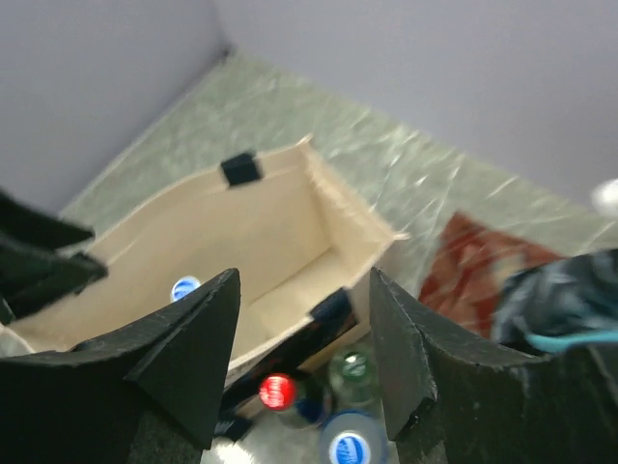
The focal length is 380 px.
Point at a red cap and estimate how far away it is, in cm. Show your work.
Position in the image: (277, 389)
Opposite edges: (259, 392), (295, 392)
Apparent span = 295 - 259 = 36 px
True span ≈ 2.8 cm
Distance = focal length * true span / apparent span = 380 * 2.8 / 36 = 29.6 cm
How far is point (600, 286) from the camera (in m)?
0.291
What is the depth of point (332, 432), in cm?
32.7
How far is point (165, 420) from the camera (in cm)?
7.7
